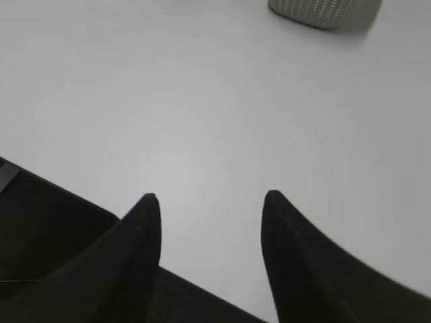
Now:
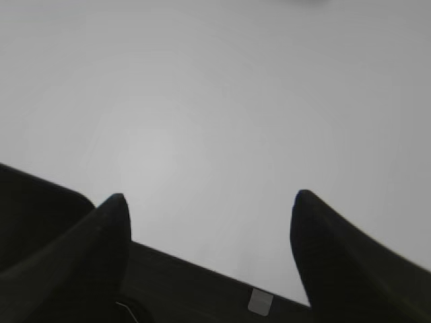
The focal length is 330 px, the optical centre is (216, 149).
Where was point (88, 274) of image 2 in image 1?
on the gripper
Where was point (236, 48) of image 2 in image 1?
[274, 87]
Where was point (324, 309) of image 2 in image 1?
on the gripper
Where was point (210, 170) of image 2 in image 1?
[240, 203]
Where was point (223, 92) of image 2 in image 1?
[258, 128]
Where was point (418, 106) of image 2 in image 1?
out of view
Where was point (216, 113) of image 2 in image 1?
[250, 147]
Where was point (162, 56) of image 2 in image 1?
[204, 90]
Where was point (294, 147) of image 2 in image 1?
[325, 188]
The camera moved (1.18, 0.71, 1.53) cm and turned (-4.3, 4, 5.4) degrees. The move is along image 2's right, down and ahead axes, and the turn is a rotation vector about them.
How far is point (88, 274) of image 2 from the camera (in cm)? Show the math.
Same point in image 1: it moves with the camera, so can't triangulate
Depth ≈ 8.3 cm
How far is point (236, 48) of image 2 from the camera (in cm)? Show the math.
Same point in image 1: (274, 87)
Lens distortion: small
With the camera's turn undone = (274, 87) rotated by (4.3, -4, -5.4) degrees = (244, 57)
Parallax in y = 57 − 48 = 9 px, too small to triangulate
Depth ≈ 41.4 cm
